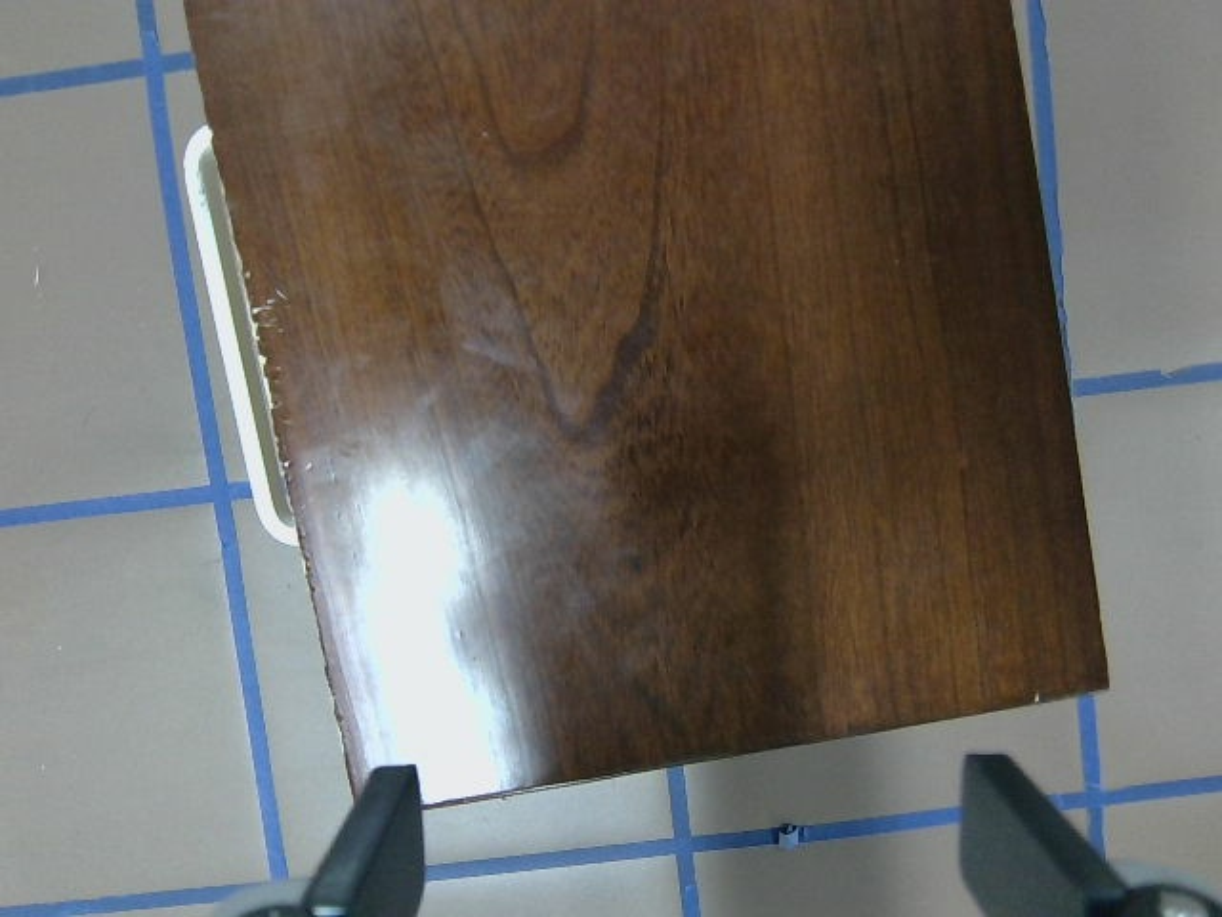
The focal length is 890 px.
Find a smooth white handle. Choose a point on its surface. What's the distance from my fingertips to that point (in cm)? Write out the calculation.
Where the fingertips would meet: pixel (684, 779), depth ≈ 16.0 cm
Smooth white handle: pixel (264, 469), depth ≈ 38.3 cm
Ahead = object depth - fingertip depth = 38.3 - 16.0 = 22.3 cm
Right of the fingertips ≈ -16.4 cm
Down from the fingertips ≈ -5.4 cm
Distance = sqrt(ahead^2 + right^2 + down^2) = sqrt(22.3^2 + (-16.4)^2 + (-5.4)^2) = 28.2 cm
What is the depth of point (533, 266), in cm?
28.9
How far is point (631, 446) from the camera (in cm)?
29.4
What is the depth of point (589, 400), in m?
0.293
